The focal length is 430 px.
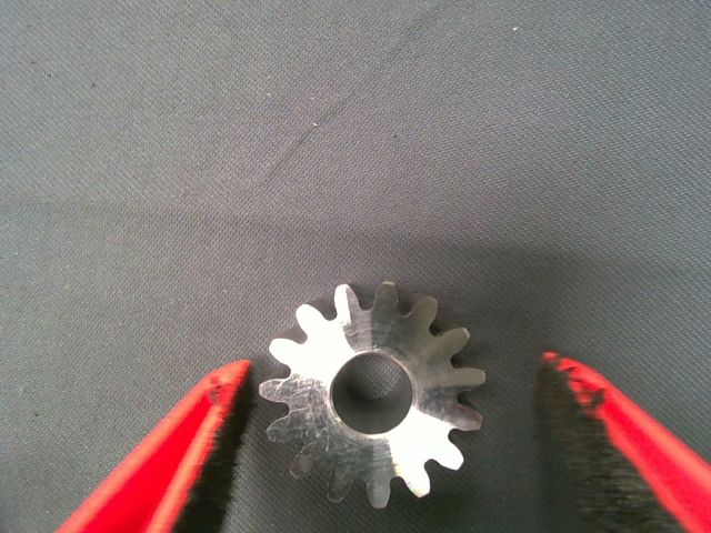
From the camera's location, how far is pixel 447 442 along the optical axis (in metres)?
0.088

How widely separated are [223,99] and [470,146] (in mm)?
62

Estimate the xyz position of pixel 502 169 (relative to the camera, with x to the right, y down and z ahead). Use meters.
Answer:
(0.034, -0.022, 0.103)

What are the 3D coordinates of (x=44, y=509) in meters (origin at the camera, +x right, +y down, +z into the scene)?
(-0.077, 0.060, 0.103)

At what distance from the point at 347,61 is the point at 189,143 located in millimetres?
44

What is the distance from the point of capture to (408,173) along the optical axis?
0.103 meters

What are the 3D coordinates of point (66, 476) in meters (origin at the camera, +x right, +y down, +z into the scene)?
(-0.072, 0.053, 0.103)

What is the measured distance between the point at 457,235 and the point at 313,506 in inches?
2.86

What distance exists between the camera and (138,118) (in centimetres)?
10.5

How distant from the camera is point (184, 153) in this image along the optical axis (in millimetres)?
104

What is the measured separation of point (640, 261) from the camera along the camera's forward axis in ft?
0.334

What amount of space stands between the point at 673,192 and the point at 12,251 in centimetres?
16.3

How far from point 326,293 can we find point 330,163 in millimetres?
32

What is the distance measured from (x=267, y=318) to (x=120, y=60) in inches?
2.91

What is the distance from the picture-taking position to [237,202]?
4.09 inches

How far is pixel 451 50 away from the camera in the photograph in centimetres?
10.4

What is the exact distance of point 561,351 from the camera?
0.101 meters

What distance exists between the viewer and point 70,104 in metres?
0.105
